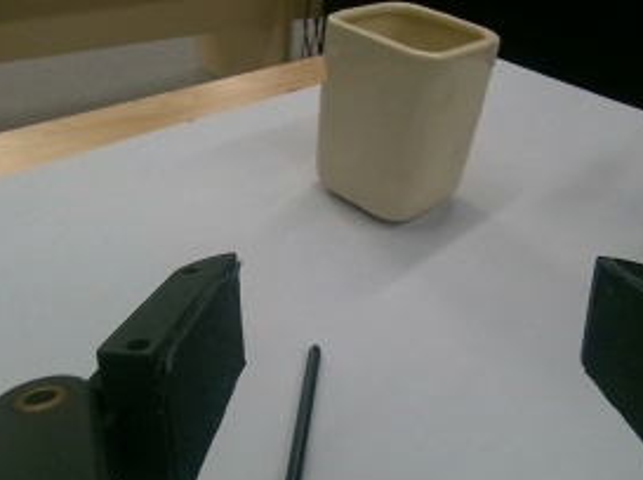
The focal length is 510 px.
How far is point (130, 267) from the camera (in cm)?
27.2
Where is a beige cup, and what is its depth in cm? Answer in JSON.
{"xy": [408, 57], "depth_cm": 26.0}
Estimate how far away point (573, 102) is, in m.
0.526
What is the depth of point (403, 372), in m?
0.242
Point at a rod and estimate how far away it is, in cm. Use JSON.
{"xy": [295, 467], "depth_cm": 19.7}
